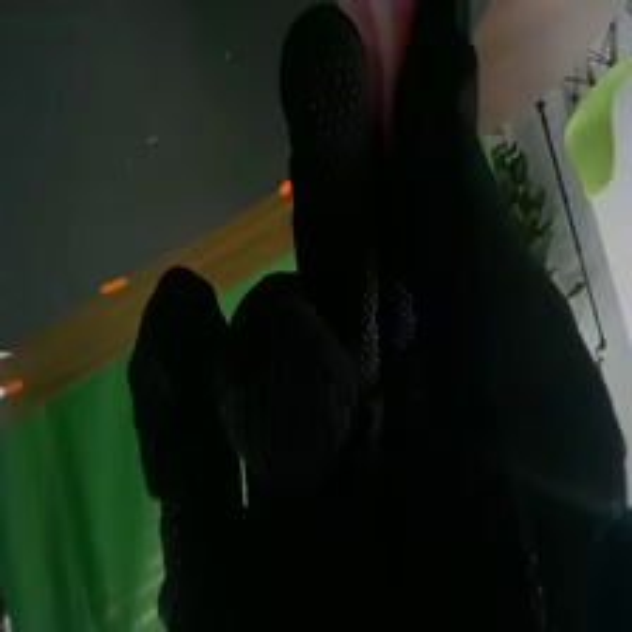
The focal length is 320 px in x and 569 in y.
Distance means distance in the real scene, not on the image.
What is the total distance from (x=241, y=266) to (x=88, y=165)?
0.604 feet

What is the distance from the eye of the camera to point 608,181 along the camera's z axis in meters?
2.345

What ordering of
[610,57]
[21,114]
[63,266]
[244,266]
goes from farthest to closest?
[610,57]
[244,266]
[63,266]
[21,114]

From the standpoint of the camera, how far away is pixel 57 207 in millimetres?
169

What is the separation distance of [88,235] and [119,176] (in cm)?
4.2

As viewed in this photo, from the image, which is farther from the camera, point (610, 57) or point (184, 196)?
point (610, 57)

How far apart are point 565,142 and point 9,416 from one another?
10.249ft

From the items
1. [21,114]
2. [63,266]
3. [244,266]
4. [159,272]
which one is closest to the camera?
[21,114]

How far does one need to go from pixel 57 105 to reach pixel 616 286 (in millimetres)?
3311

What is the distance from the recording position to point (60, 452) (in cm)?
37.2

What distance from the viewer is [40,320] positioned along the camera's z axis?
0.238m

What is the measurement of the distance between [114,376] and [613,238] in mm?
3258

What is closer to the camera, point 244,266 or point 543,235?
point 244,266

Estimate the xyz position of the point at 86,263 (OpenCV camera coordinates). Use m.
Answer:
(-0.158, -0.019, 0.215)

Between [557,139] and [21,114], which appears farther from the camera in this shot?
[557,139]

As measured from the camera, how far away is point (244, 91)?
175 mm

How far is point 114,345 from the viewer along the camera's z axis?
334mm

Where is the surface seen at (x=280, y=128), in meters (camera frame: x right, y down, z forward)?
(-0.026, -0.069, 0.211)

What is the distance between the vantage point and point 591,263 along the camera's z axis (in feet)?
8.044

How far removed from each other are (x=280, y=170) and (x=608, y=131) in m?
2.997

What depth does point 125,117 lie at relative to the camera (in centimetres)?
15.1

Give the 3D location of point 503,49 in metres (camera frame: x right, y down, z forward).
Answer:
(0.163, -0.131, 0.279)

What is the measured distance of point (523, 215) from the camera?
2582 millimetres
